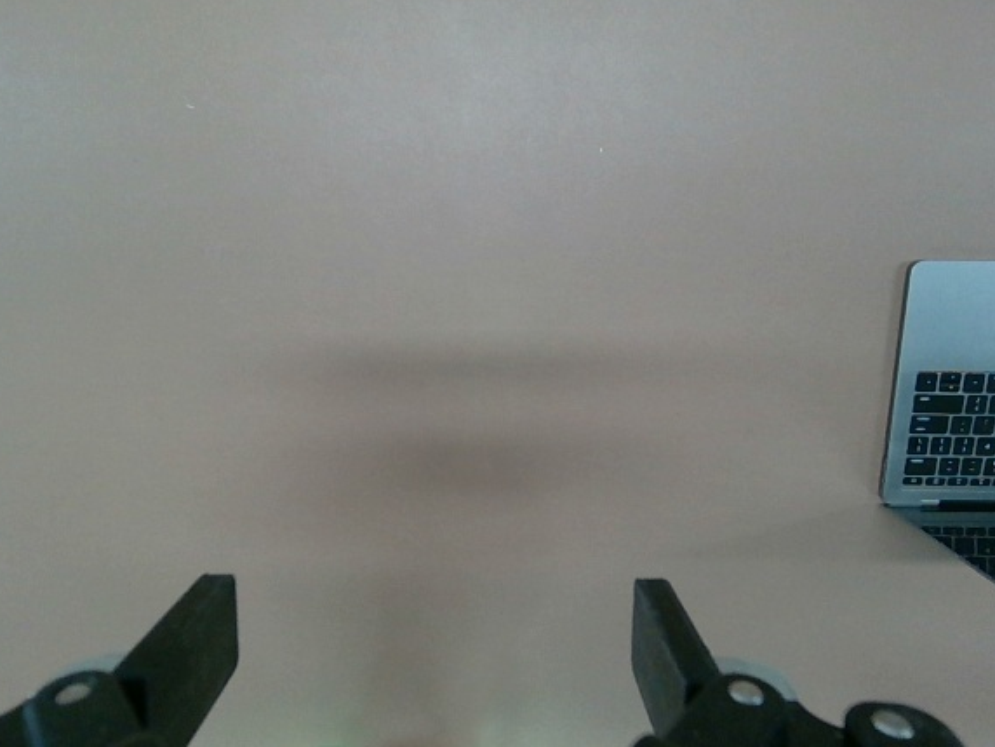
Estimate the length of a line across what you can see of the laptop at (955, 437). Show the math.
Real size ≈ 23.5 cm
Opposite edges: (955, 262), (955, 551)
Size in pixels = 551 − 262 = 289 px
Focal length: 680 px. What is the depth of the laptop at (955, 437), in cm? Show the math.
Depth = focal length × real size ÷ size in pixels = 680 × 23.5 ÷ 289 = 55.3 cm
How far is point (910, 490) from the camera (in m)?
0.571
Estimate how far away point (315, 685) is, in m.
0.624
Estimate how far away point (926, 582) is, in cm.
58.7
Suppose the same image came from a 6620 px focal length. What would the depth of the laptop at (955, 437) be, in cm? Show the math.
Depth = focal length × real size ÷ size in pixels = 6620 × 23.5 ÷ 289 = 538.3 cm
